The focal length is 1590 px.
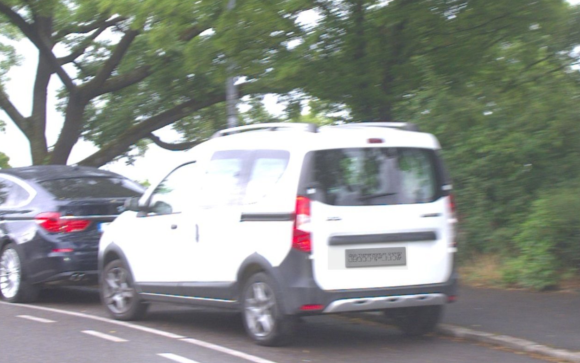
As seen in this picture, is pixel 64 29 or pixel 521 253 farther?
pixel 64 29

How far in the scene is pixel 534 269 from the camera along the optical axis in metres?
16.5

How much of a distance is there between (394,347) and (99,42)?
19.8 metres

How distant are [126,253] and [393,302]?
11.4ft

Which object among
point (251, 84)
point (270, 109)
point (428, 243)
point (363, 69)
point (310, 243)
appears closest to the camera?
point (310, 243)

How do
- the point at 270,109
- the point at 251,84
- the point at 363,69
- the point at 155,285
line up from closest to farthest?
the point at 155,285 → the point at 363,69 → the point at 251,84 → the point at 270,109

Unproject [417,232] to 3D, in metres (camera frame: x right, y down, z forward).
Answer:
(1.05, 0.42, 13.01)

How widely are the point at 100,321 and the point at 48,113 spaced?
16554mm

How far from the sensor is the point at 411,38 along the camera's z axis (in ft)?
67.8

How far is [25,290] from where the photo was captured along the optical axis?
18.1m

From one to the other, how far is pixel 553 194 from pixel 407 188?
5.46 metres

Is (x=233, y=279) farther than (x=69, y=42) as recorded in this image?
No

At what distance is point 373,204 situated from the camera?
12.9m

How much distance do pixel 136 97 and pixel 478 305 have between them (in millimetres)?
17878

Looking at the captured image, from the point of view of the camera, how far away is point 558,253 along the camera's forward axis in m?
16.0

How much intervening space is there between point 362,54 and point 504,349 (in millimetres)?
9222

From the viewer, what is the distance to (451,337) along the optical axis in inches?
540

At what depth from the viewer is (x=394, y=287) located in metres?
12.9

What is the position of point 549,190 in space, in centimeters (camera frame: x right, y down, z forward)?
(298, 10, 1830)

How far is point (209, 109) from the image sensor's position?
101 feet

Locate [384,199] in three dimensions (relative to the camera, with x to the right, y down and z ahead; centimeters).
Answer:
(76, 14, 1290)

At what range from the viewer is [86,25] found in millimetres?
32307
